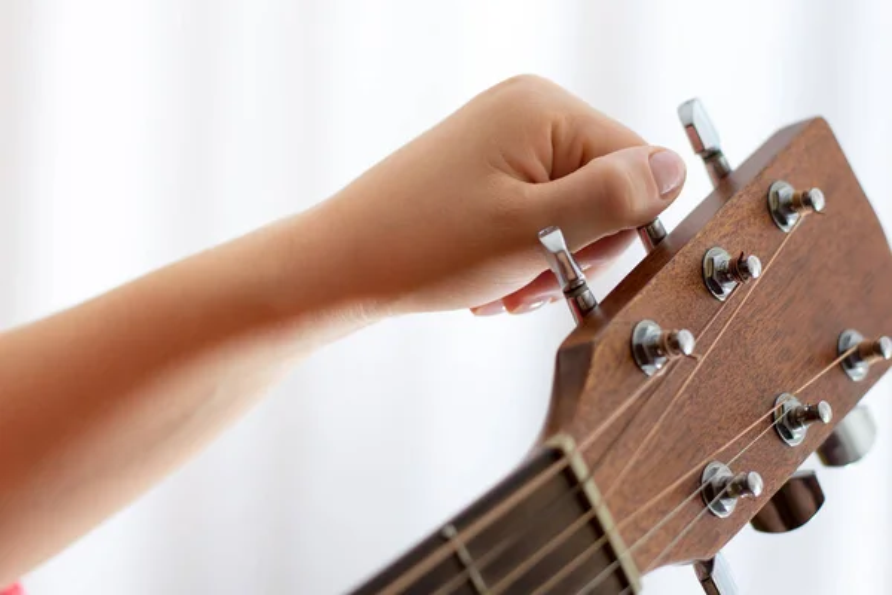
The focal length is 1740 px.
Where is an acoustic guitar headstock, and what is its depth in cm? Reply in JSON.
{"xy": [729, 350], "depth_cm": 57.9}
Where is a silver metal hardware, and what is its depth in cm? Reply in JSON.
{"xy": [568, 274], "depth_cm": 54.3}
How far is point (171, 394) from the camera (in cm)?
62.4
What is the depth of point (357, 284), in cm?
59.9
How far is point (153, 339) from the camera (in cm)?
60.6
